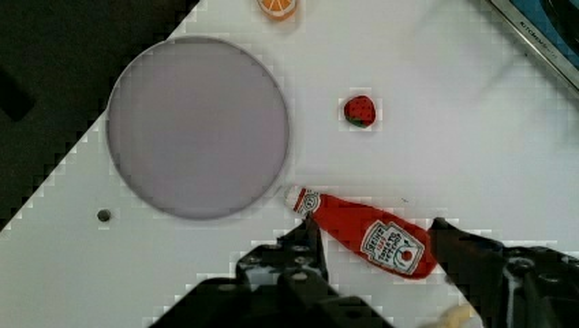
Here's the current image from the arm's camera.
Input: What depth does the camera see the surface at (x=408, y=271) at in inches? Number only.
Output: 21.5
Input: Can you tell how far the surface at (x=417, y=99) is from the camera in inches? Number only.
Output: 23.2
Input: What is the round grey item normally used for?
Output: Serving or holding food
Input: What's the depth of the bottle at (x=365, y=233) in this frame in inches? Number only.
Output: 21.8
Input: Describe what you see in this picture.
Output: A white surface is seen from above, with a round grey plate, a red bottle with a white cap, and a small strawberry on it. Dark gripper fingers reach in from the bottom, close to the bottle. A dark area fills the top left corner, and a small orange slice sits at the top edge.
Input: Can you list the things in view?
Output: There is a grey plate, a red bottle, a strawberry, an orange slice, a small dark round item, part of a pale item at the bottom edge, part of a blue item in the top right corner, and black gripper fingers.
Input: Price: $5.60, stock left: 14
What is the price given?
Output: The price given is $5.60.
